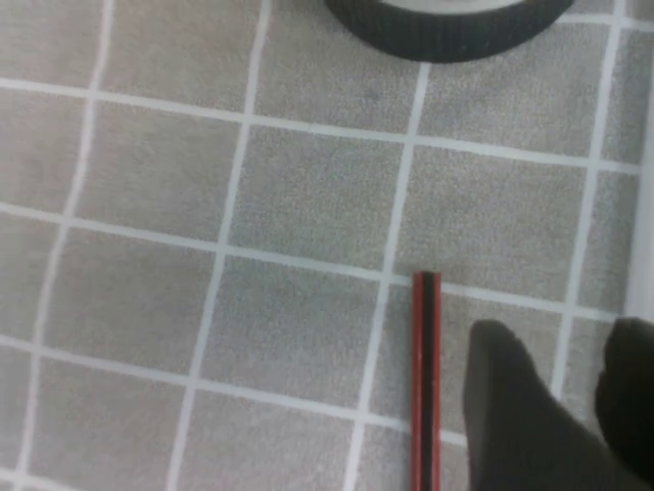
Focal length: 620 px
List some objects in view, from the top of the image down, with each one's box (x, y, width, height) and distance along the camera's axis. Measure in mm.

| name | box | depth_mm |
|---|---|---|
| black round object | [325, 0, 248, 62] | 162 |
| white plastic object | [624, 74, 30, 248] | 156 |
| red and black stick | [412, 272, 28, 219] | 170 |

